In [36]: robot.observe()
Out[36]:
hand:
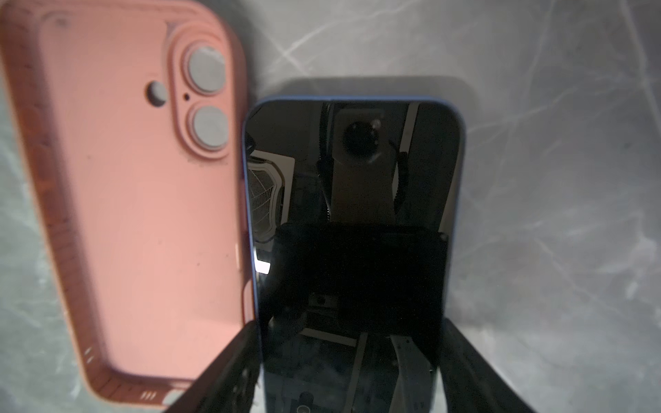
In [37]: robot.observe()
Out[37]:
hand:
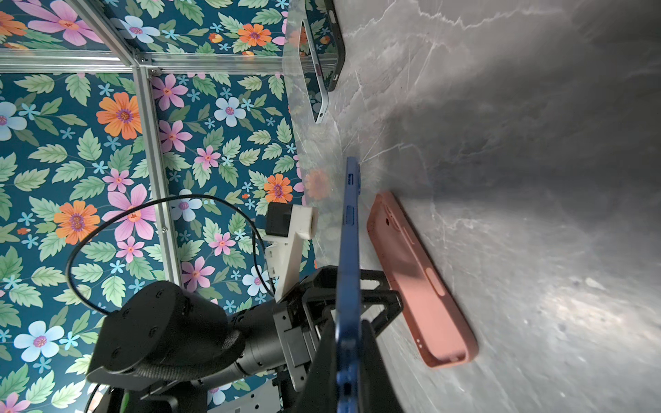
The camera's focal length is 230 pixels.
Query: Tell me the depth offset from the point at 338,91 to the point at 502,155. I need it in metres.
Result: -0.198 meters
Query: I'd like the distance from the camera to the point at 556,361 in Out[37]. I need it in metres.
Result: 0.117 meters
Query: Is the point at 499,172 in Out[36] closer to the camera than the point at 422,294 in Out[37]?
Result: Yep
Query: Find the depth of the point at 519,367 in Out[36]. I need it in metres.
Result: 0.110 meters
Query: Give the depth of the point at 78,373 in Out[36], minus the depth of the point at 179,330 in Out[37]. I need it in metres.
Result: -0.060 meters
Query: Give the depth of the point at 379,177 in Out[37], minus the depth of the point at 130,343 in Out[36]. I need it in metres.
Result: 0.148 meters
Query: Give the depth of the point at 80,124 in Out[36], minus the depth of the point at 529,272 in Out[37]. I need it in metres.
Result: -0.039 meters
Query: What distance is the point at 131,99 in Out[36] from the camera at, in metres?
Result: 0.081 meters
